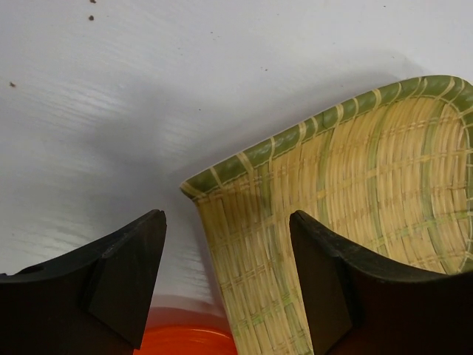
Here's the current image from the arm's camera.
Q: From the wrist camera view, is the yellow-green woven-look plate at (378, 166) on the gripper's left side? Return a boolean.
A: False
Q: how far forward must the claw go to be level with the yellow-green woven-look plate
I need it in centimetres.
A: 4.8 cm
